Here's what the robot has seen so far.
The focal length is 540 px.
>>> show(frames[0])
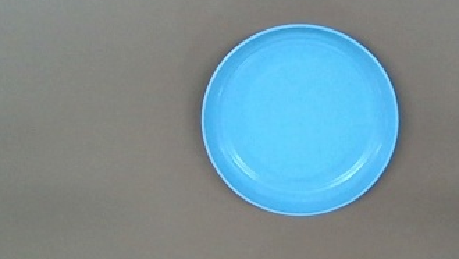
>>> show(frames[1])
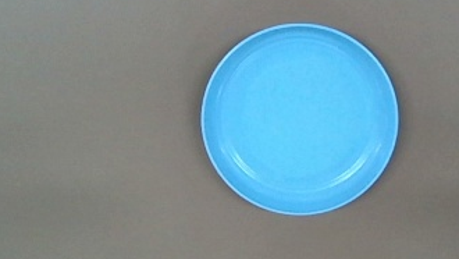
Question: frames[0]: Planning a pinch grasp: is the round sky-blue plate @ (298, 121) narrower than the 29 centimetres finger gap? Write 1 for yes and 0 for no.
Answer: 1

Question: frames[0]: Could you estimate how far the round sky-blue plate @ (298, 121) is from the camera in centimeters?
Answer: 56.3 centimetres

